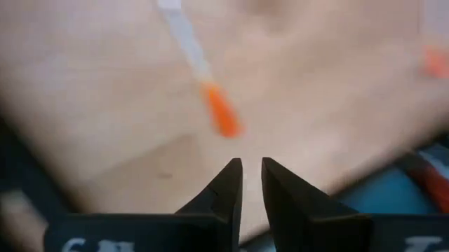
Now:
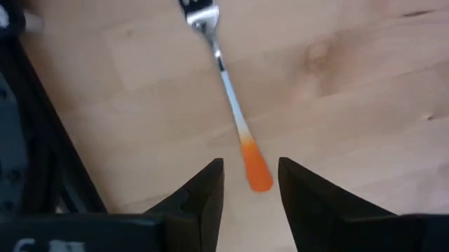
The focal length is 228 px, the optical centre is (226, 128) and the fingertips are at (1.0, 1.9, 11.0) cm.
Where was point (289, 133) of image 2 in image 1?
[244, 74]
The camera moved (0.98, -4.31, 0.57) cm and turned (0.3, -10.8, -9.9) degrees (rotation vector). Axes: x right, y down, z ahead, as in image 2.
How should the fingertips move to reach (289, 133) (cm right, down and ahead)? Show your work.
Same point in image 1: (244, 74)
Lens distortion: small
Corrected for the turn = (244, 74) rotated by (-0.3, 10.8, 9.9) degrees = (298, 81)
Parallax in y = 81 - 133 = -52 px
Pixels from centre = 81 - 128 = -47 px
Depth = (focal length · move down - pixels from centre · move ahead) / parallax = (228 · (-4.31) - (-47) · 0.57) / (-52) = (-982.68 - (-26.79)) / (-52) = -955.89 / (-52) = 18.4 cm
Right of the camera = (x - centre x) · depth / focal length = (289 - 226) · 18.4 / 228 = 5.1 cm
Down from the camera = (y - centre y) · depth / focal length = (133 - 128) · 18.4 / 228 = 0.4 cm
Offset = (right, down, depth) - fingertips = (5.1, 0.4, 18.4) - (1.0, 1.9, 11.0) = (4.1, -1.5, 7.4) cm
If I closed now, would that point be between the fingertips? no
